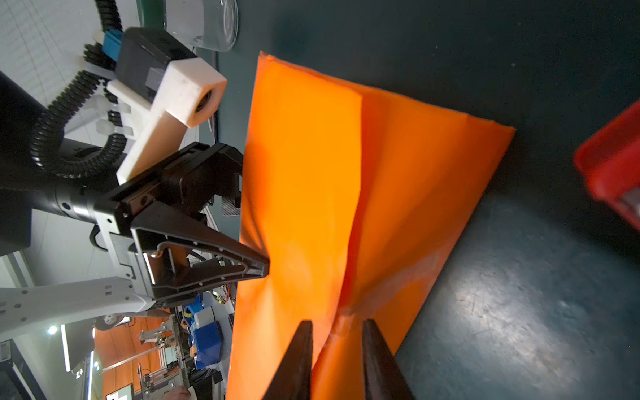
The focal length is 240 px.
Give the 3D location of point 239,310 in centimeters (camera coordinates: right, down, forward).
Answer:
(-7.2, 9.2, 21.9)

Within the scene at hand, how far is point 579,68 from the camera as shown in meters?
0.094

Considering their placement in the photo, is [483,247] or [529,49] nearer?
[529,49]

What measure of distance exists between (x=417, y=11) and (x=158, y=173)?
0.196 m

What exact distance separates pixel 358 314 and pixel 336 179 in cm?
5.5

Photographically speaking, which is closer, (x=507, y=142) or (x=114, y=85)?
(x=507, y=142)

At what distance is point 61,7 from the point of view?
47.9cm

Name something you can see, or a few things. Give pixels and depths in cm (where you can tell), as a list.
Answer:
- red tape dispenser (634, 166)
- paper ridge (334, 173): 9.4 cm

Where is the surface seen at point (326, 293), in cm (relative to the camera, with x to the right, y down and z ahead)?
(0.3, 3.7, 10.4)

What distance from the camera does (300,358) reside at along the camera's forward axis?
0.259 feet

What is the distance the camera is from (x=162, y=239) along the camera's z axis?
157 millimetres

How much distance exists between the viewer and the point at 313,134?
10.3cm

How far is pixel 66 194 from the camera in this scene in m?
0.181

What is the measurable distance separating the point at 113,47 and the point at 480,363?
27.0cm

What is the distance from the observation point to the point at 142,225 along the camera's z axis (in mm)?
146

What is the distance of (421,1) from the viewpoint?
143mm

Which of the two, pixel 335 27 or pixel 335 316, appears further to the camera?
pixel 335 27

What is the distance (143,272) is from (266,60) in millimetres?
149
